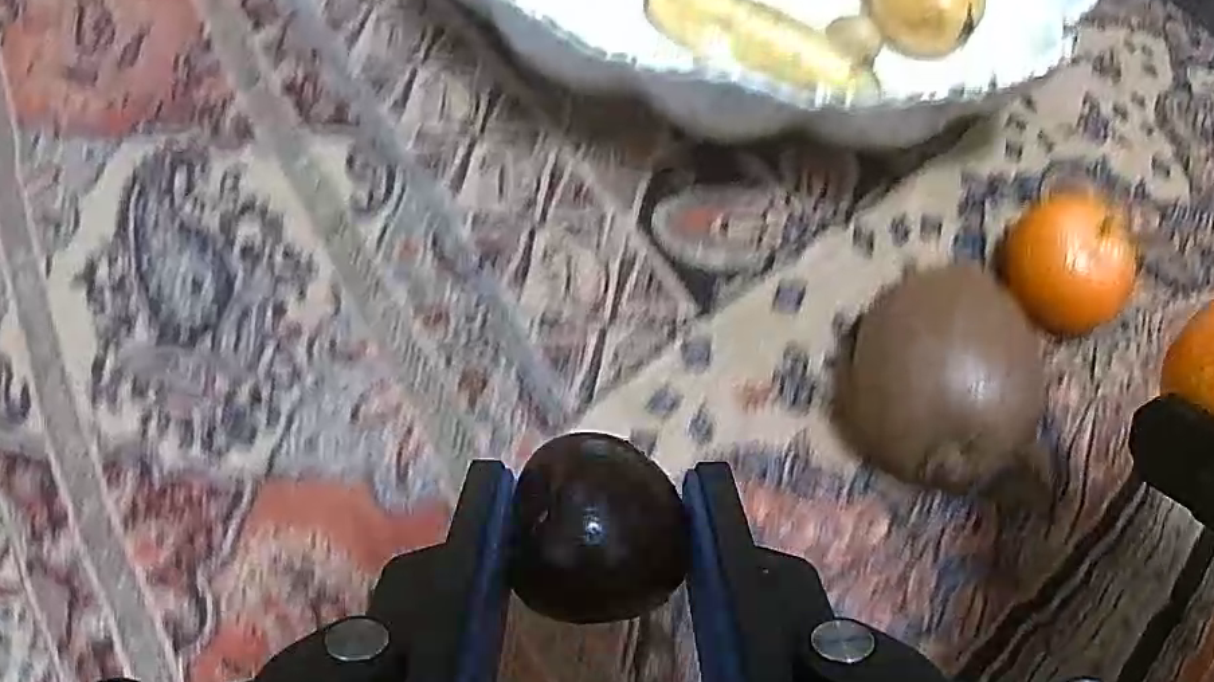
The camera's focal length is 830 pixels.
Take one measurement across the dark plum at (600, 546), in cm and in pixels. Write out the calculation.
True size ≈ 2.7 cm
Edge pixels: (600, 434), (600, 623)
Size in the image = 623 − 434 = 189 px
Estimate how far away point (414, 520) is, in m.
0.206
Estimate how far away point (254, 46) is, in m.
0.293
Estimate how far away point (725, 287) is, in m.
0.255
